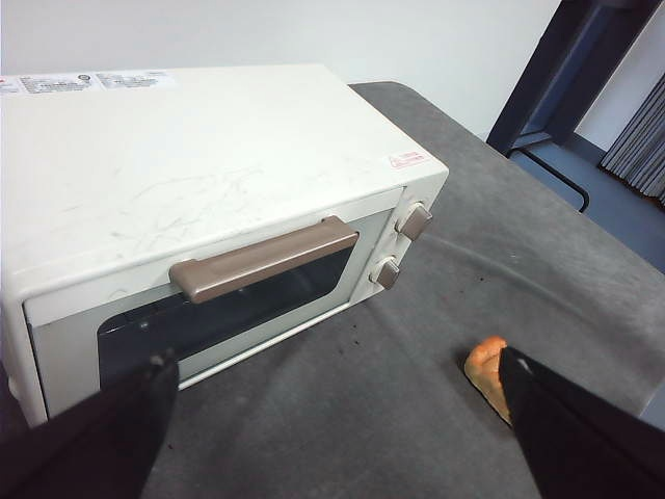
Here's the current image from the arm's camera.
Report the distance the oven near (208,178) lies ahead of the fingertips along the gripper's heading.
Something like 21.8cm.

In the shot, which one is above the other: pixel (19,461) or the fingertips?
In the shot, the fingertips are above pixel (19,461).

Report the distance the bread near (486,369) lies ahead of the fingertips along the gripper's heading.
Something like 33.5cm.

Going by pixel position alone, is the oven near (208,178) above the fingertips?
Yes.

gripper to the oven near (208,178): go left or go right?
Left, I think.

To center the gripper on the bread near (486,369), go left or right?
It's right for the bread near (486,369).

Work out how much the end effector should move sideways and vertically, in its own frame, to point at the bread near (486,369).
The gripper should go 15.9cm right and 23.4cm down.

